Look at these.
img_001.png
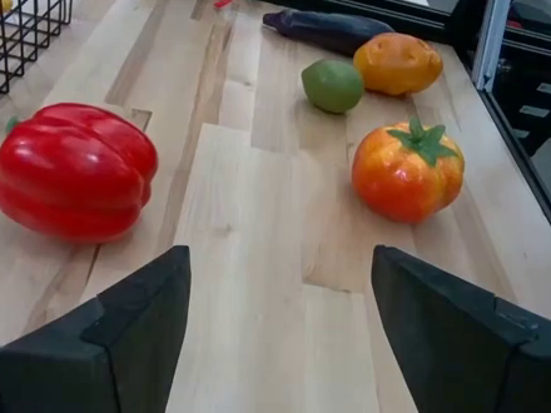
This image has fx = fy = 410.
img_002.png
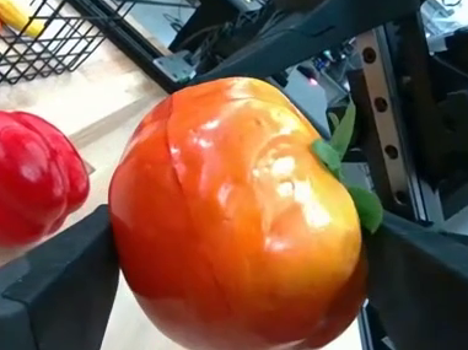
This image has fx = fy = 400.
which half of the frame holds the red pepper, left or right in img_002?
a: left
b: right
a: left
